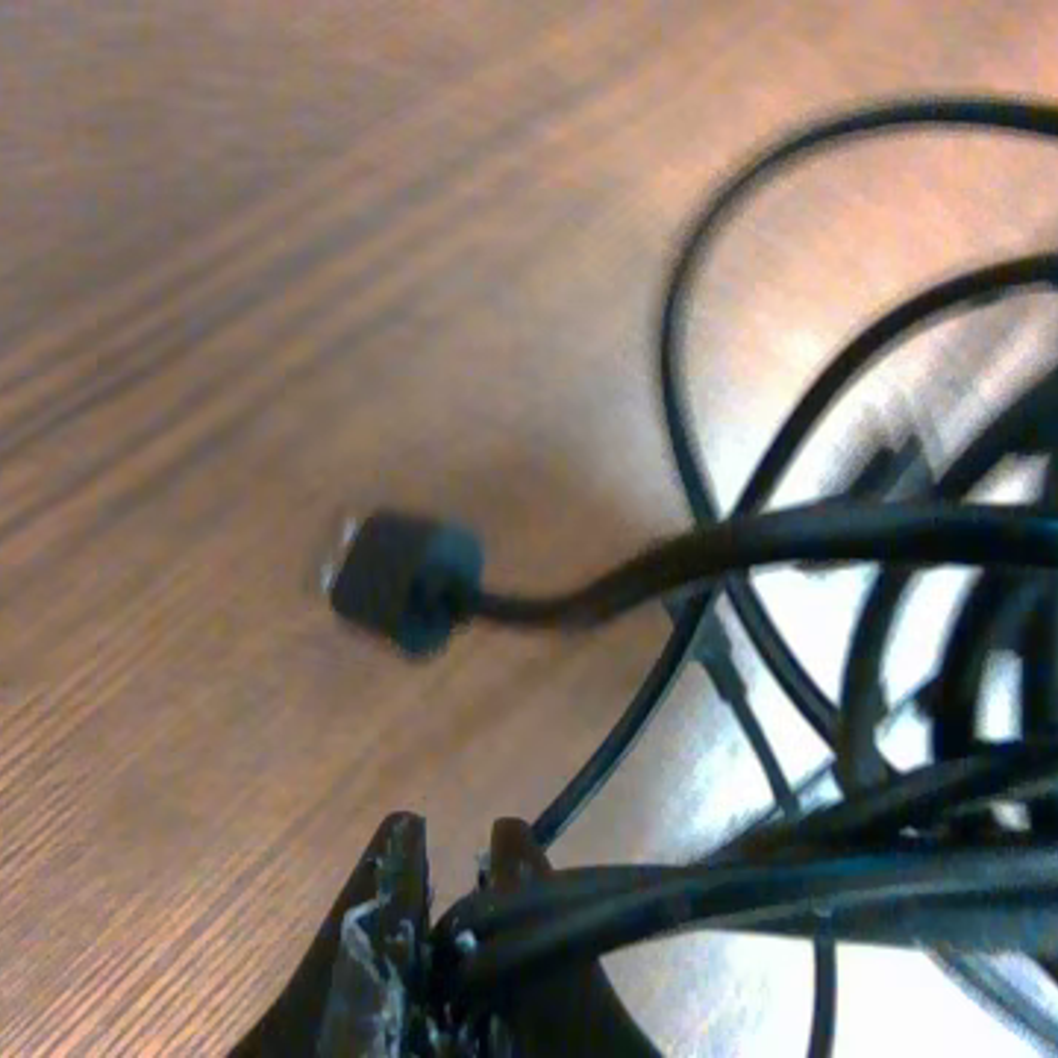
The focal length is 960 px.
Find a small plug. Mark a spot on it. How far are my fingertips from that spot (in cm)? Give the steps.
Where the fingertips would meet: at (465, 869), depth ≈ 9.5 cm
Small plug: at (404, 577), depth ≈ 20.7 cm
Forward = object depth − fingertip depth = 20.7 − 9.5 = 11.2 cm
Right of the fingertips ≈ -1.4 cm
Down from the fingertips ≈ -2.4 cm
Distance = √(forward² + right² + down²) = √(11.2² + (-1.4)² + (-2.4)²) = 11.5 cm
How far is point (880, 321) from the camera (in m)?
0.29
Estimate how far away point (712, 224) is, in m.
0.27
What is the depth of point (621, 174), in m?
0.26
